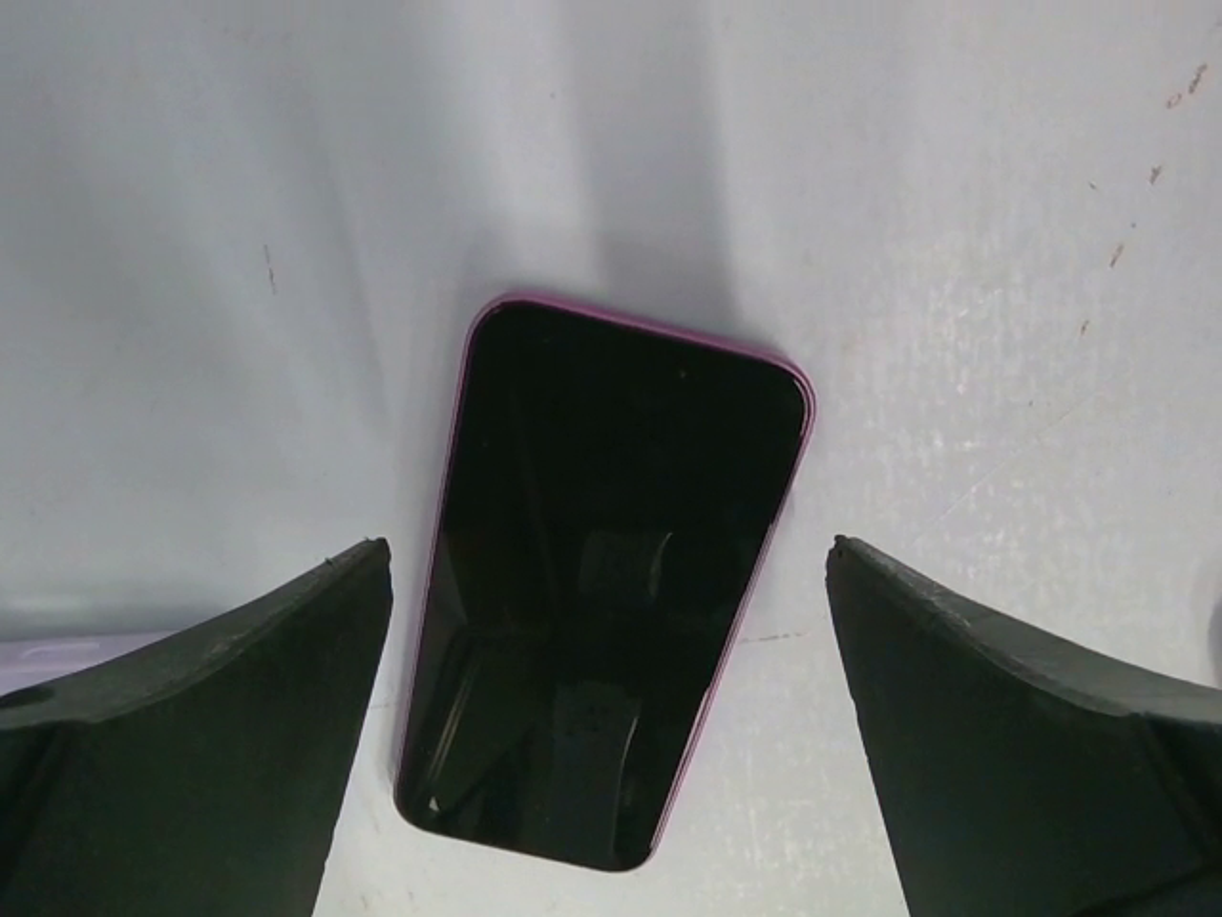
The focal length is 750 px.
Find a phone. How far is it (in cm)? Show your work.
Location: (625, 449)
Edges: (434, 553), (738, 619)
Span in pixels = sqrt((738 - 434)^2 + (619 - 553)^2) = 311 px
Actual span: about 7.1 cm
Distance = focal length * actual span / span in pixels = 750 * 7.1 / 311 = 17.1 cm
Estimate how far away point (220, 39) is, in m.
0.135
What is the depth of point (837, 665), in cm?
18.0
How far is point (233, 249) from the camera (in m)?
0.149
